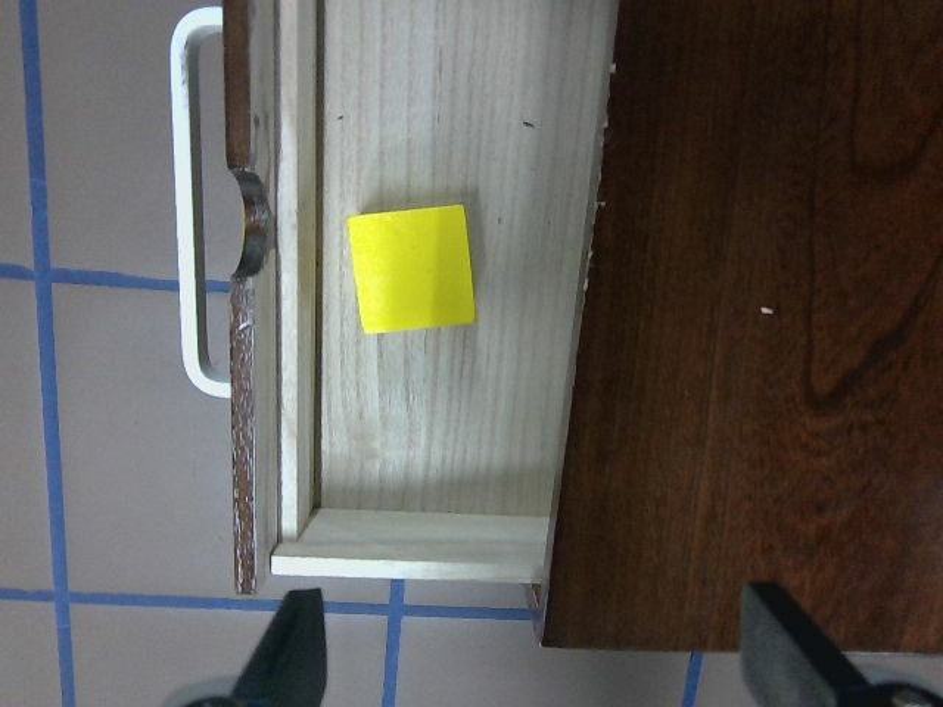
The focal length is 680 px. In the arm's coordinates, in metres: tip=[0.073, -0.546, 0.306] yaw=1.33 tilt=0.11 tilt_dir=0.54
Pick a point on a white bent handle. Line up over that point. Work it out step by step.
White bent handle: pixel (201, 22)
Spot straight below the gripper: (472, 397)
Error right in the picture ≈ -0.107 m
Error up in the picture ≈ 0.169 m
Picture right, in the arm's axes = (cos(yaw), sin(yaw)) = (cos(1.33), sin(1.33)) = (0.238, 0.971)
Picture up, in the arm's axes = (-sin(yaw), cos(yaw)) = (-0.971, 0.238)
Move = error right * picture right + error up * picture up = -0.107 * (0.238, 0.971) + 0.169 * (-0.971, 0.238) = (-0.190, -0.064) m
New position = tip + move = (0.073, -0.546) + (-0.190, -0.064) = (-0.117, -0.610) m
Distance to move = sqrt((-0.190)^2 + (-0.064)^2) = 0.200 m
Lined up before the move (within 0.02 m)? 0.200 >= 0.02, so no
